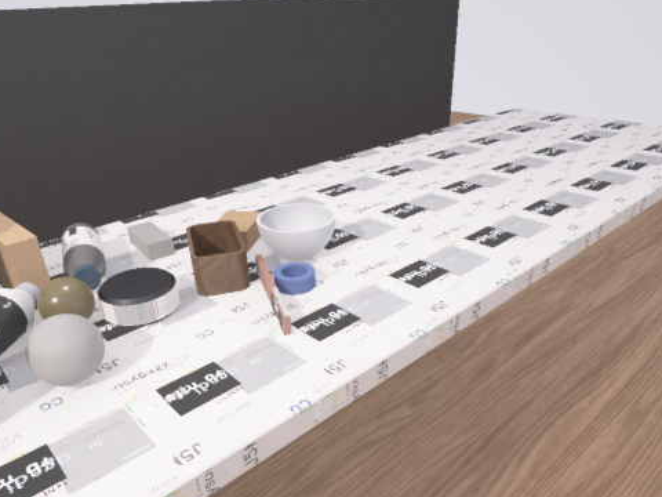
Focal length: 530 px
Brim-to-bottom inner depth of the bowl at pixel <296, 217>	5.0 centimetres
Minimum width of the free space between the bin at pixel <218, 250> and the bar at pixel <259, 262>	1.4 centimetres
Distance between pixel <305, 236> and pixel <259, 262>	6.5 centimetres
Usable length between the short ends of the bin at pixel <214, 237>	10.4 centimetres
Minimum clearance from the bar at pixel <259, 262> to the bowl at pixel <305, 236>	1.8 centimetres
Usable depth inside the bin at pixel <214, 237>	4.5 centimetres
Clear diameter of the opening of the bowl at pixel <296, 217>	9.6 centimetres
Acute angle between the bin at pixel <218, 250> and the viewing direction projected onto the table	17°
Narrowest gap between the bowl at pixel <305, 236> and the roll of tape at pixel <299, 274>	2.0 centimetres
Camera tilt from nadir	66°
